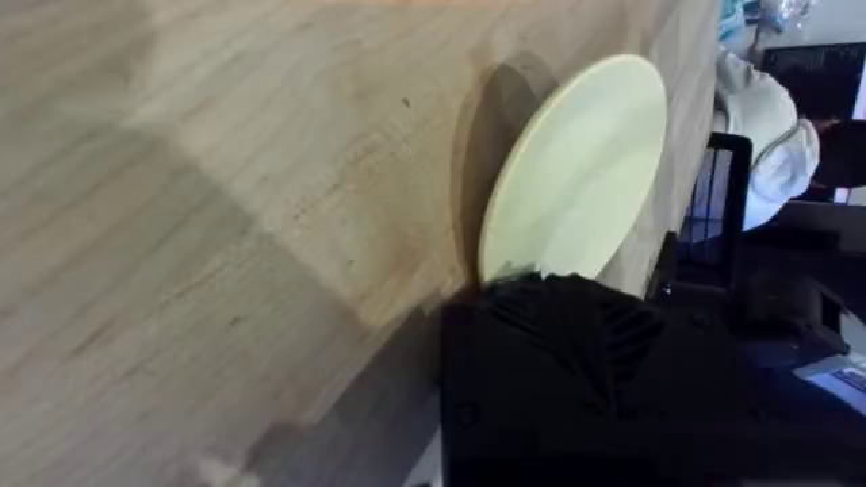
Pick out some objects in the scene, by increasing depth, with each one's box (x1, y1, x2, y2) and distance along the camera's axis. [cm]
- pale yellow plate: [479, 55, 667, 283], 16.3 cm
- computer monitor: [762, 43, 866, 120], 174.5 cm

